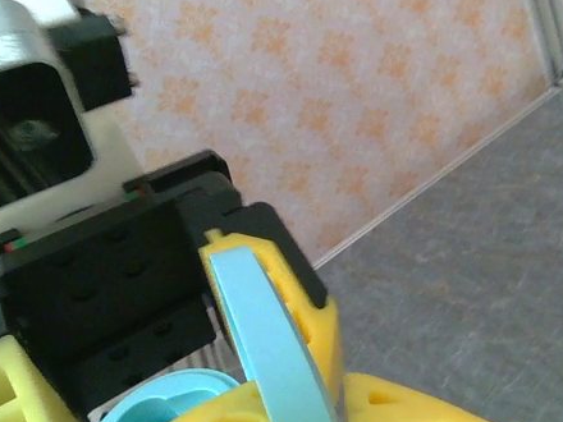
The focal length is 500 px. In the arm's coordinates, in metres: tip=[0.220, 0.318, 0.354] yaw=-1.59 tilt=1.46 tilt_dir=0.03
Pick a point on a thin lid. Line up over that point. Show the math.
Thin lid: pixel (271, 347)
Where the gripper would land: (336, 396)
Error right in the picture ≈ 0.001 m
Error up in the picture ≈ -0.008 m (as if seen from straight overhead; perspective puts the point's pixel above the landing spot)
Picture right, in the arm's axes = (cos(yaw), sin(yaw)) = (cos(-1.59), sin(-1.59)) = (-0.019, -1.000)
Picture up, in the arm's axes = (-sin(yaw), cos(yaw)) = (1.000, -0.019)
Move = error right × picture right + error up × picture up = 0.001 × (-0.019, -1.000) + (-0.008) × (1.000, -0.019) = (-0.008, -0.001) m
Target = tip + move = (0.220, 0.318) + (-0.008, -0.001) = (0.212, 0.317) m
Length of the move = √((-0.008)² + (-0.001)²) = 0.008 m
Already lined up (within 0.02 m)? 0.008 < 0.02, so yes
